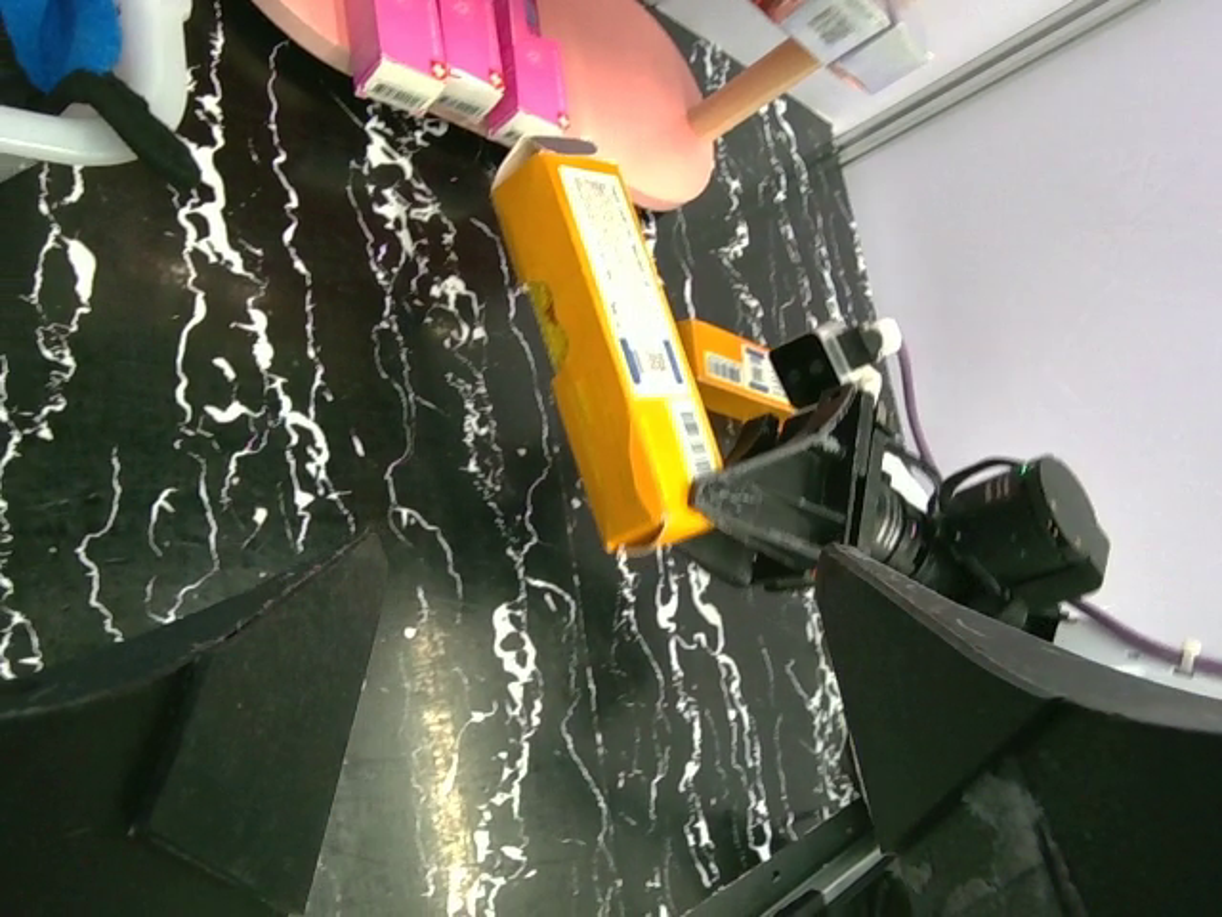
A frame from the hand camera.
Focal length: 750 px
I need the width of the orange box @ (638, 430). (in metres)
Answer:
0.061 metres
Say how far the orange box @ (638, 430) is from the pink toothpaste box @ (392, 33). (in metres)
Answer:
0.236 metres
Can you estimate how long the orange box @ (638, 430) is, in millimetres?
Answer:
197 millimetres
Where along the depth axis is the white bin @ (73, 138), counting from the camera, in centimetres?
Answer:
21.2 centimetres
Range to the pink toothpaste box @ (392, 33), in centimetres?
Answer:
36.4 centimetres
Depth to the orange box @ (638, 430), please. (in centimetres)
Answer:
32.0 centimetres
